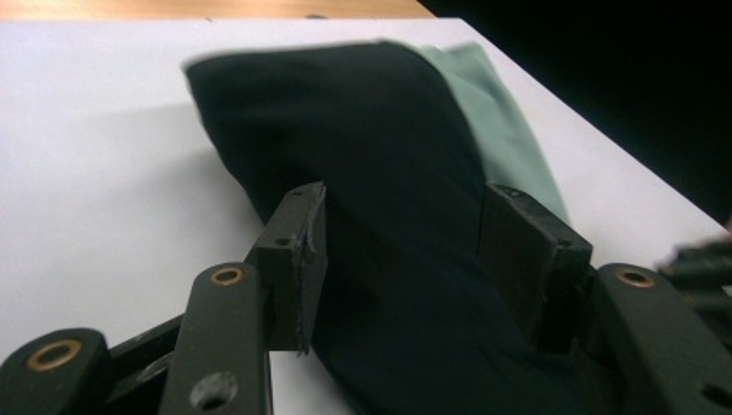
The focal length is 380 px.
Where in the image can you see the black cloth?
[389, 199]

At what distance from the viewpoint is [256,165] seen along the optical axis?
0.539ft

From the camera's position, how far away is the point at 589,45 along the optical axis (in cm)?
60.8

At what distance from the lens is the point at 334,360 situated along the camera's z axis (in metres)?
0.16

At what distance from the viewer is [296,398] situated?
0.15m

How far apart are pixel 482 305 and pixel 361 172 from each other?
3.29 inches

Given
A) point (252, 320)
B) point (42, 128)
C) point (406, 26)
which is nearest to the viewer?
point (252, 320)

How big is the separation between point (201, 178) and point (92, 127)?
5.9cm

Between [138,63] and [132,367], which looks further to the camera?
[138,63]

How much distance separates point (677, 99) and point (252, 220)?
0.60 metres

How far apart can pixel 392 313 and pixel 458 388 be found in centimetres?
4.4

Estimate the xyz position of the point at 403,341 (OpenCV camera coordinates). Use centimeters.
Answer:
(1.6, 5.8, 16.3)

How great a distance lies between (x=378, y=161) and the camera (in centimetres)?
16.7

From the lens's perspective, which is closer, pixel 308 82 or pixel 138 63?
pixel 308 82

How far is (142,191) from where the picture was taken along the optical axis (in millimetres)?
177

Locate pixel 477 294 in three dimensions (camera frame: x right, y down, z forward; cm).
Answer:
(5.2, 4.1, 17.5)

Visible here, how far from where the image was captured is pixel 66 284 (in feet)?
0.46

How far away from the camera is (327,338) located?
0.16 m
